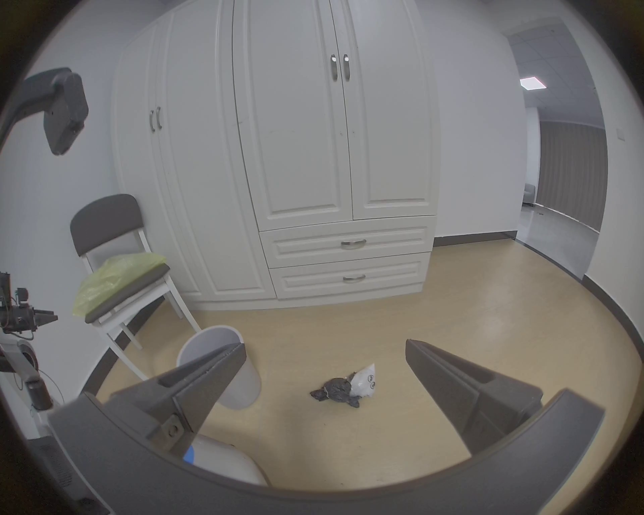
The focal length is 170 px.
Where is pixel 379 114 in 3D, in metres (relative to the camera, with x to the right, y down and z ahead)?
(0.213, -0.529, 0.508)

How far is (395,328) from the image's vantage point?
2.373ft

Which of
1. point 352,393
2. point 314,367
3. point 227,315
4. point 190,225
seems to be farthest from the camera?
point 227,315

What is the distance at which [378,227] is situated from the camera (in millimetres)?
715

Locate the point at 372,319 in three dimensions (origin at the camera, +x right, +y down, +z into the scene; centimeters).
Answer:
(24.4, 29.4, 79.1)

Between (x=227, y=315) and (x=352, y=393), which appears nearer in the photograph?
(x=352, y=393)

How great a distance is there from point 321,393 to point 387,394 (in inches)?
9.05

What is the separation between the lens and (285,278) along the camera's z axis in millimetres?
823

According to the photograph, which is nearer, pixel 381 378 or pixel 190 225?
pixel 381 378

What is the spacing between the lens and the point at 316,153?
57.7 centimetres

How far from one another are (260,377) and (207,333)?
0.266 m

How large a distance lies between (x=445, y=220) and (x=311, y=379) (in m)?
1.510

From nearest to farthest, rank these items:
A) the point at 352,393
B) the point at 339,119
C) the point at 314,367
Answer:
the point at 352,393
the point at 339,119
the point at 314,367

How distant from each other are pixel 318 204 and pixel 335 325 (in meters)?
0.548

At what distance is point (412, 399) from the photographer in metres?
0.437

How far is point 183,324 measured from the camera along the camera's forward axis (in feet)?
2.715

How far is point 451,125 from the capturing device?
91.5 centimetres

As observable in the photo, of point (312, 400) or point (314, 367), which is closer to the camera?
point (312, 400)

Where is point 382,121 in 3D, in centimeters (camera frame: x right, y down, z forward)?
(22.5, -50.6, 52.0)

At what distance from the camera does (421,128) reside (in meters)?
0.525

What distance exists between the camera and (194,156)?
54.3 cm

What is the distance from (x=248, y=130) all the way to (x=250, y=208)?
30.1 cm

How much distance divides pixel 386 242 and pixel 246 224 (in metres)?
0.615
